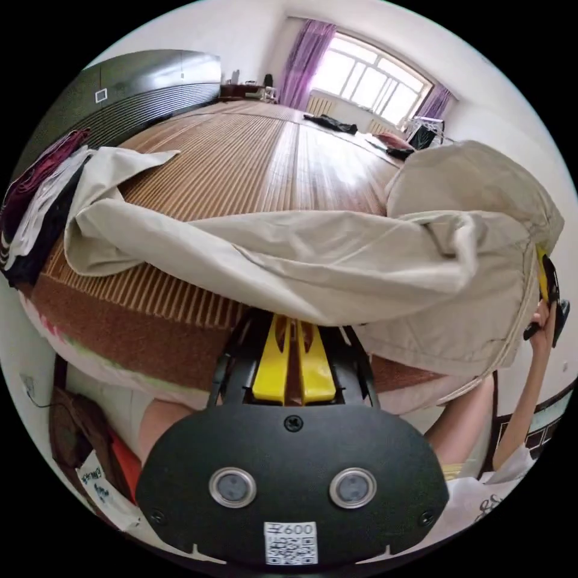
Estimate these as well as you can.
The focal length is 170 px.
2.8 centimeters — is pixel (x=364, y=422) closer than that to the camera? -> No
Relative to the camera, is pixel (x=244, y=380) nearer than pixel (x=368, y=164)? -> Yes
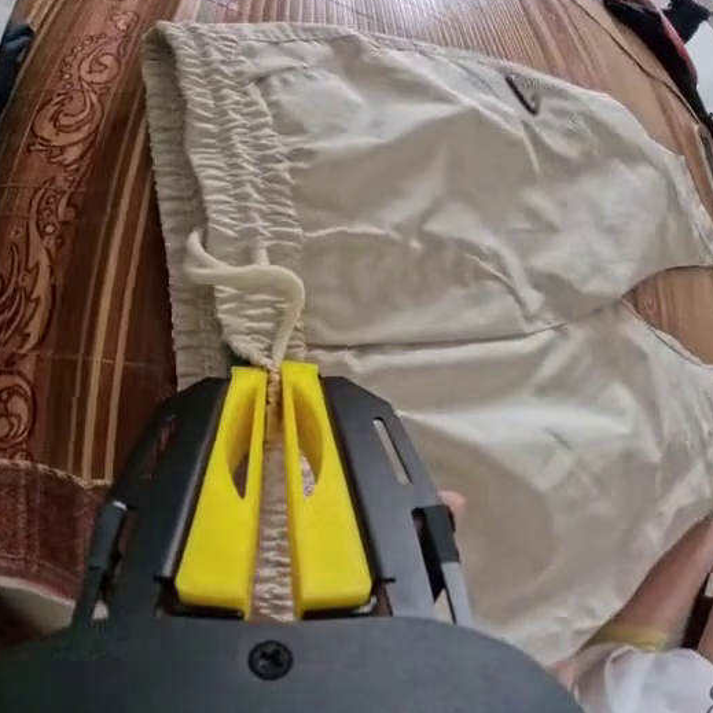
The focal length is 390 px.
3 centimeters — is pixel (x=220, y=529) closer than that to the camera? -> No
